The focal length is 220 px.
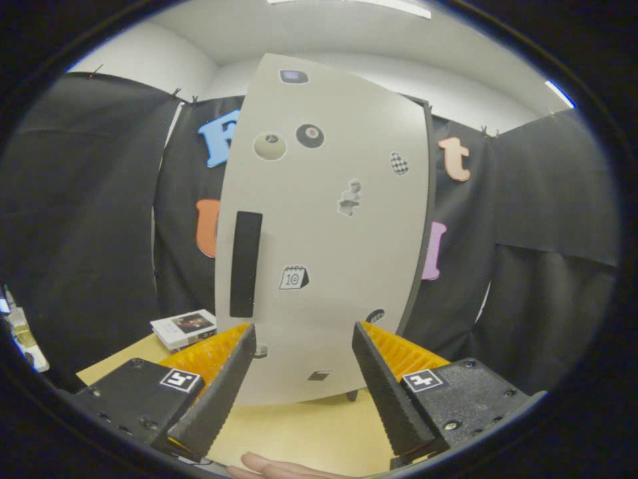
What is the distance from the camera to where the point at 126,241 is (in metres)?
0.75

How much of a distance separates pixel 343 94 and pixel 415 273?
385 mm

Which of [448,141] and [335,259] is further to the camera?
[448,141]

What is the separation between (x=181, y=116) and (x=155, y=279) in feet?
3.65

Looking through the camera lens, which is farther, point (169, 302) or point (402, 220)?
point (169, 302)

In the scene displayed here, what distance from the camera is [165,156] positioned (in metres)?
0.90

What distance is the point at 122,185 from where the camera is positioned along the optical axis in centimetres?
69.1

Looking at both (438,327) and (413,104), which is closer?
(413,104)

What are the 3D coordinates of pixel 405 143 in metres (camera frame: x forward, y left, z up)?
(0.339, -0.161, 0.200)

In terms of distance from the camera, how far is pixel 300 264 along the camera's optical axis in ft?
0.91

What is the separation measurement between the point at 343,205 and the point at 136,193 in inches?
42.35

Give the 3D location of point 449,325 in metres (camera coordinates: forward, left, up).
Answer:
(0.948, -0.730, -0.522)

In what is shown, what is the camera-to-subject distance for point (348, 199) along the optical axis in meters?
0.30

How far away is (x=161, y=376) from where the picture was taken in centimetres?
5.5

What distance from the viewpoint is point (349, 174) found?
295 mm

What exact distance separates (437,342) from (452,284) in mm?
400

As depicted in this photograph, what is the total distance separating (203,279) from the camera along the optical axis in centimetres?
89.4
